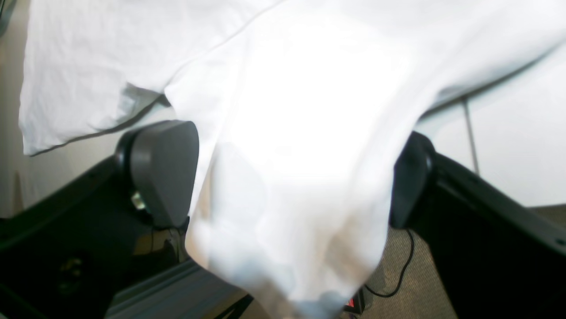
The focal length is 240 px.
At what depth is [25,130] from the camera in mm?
365

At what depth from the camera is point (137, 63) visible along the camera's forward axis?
20.0 cm

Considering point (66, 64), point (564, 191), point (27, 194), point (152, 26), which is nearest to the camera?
point (564, 191)

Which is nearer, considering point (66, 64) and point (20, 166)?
point (66, 64)

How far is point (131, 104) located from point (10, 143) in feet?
1.368

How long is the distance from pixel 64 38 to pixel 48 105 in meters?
0.099

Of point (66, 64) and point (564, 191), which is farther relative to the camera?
point (66, 64)

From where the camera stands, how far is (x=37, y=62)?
0.307 metres

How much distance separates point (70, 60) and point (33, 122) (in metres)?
0.158

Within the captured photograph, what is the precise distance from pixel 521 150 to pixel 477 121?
0.018 meters

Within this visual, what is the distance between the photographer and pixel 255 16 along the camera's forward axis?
139 millimetres

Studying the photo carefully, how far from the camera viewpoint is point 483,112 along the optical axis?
3.75 inches

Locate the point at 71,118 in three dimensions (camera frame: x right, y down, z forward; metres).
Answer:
(-0.243, -0.047, 0.276)

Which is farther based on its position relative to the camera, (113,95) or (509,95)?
(113,95)

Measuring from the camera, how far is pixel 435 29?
9.8 cm

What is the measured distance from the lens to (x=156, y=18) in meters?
0.183

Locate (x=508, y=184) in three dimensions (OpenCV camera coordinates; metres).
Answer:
(0.087, 0.010, 0.093)

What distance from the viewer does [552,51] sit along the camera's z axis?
8.3 cm

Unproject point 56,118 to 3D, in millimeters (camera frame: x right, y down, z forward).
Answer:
(-283, -51, 298)

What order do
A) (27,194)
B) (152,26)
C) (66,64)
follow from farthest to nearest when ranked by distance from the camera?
(27,194), (66,64), (152,26)

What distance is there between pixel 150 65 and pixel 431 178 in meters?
0.209

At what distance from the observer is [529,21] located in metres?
0.083

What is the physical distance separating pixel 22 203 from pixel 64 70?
0.313m
